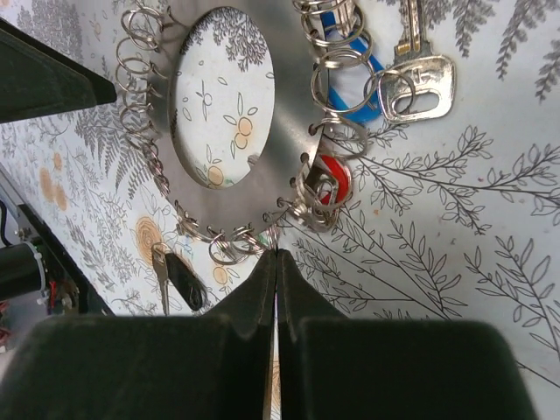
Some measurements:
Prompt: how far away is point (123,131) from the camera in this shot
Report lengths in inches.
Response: 10 inches

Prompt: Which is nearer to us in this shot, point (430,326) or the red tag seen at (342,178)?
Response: point (430,326)

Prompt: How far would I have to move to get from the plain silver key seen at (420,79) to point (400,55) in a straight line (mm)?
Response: 11 millimeters

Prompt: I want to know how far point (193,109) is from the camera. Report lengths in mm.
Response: 195 millimeters

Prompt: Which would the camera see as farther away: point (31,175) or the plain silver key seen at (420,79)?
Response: point (31,175)

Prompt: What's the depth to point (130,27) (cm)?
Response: 22 centimeters

